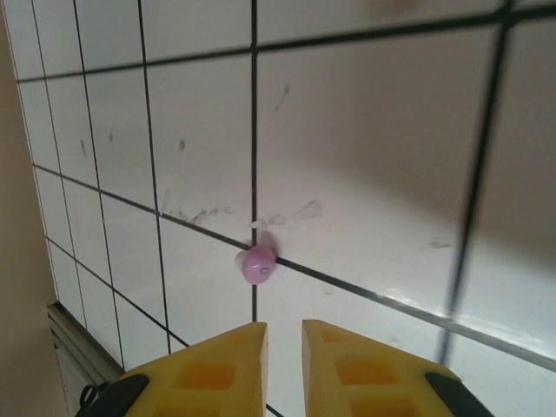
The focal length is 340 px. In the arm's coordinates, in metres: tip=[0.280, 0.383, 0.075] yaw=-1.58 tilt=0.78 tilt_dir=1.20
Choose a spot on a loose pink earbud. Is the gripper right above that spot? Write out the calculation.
Loose pink earbud: at (258, 263)
Going straight down, the gripper lands at: (386, 273)
Gap right in the picture ≈ -0.063 m
Gap up in the picture ≈ -0.009 m (as if seen from straight overhead; perspective puts the point's pixel above the landing spot)
Picture right, in the arm's axes = (cos(yaw), sin(yaw)) = (cos(-1.58), sin(-1.58)) = (-0.009, -1.000)
Picture up, in the arm's axes = (-sin(yaw), cos(yaw)) = (1.000, -0.009)
Move = gap right × picture right + gap up × picture up = -0.063 × (-0.009, -1.000) + (-0.009) × (1.000, -0.009) = (-0.008, 0.063) m
New position = tip + move = (0.280, 0.383) + (-0.008, 0.063) = (0.272, 0.446) m
Distance to move = √((-0.008)² + 0.063²) = 0.064 m
Lined up (within 0.02 m)? 0.064 ≥ 0.02, so no
